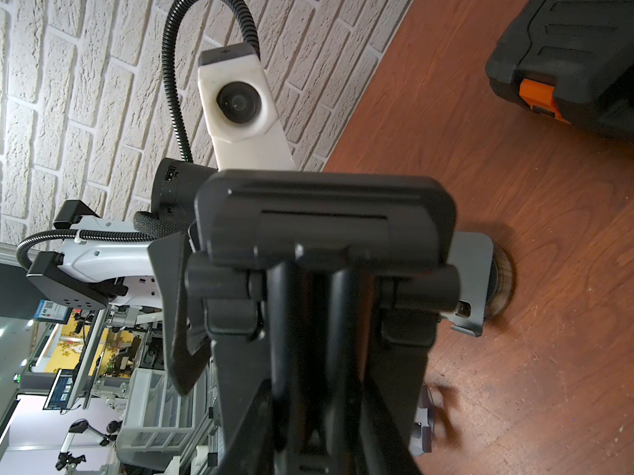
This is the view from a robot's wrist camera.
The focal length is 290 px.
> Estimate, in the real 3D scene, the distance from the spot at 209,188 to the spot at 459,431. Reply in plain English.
~35.1 cm
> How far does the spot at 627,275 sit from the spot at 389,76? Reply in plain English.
roughly 46.8 cm
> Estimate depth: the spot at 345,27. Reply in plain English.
Somewhere near 63.1 cm.
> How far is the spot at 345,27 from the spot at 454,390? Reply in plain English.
They're about 66.7 cm apart.
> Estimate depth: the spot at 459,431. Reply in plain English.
The camera is 30.5 cm from the spot at 459,431.
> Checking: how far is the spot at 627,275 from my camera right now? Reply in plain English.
Around 22.6 cm.
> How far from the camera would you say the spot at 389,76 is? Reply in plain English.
Looks like 55.5 cm.
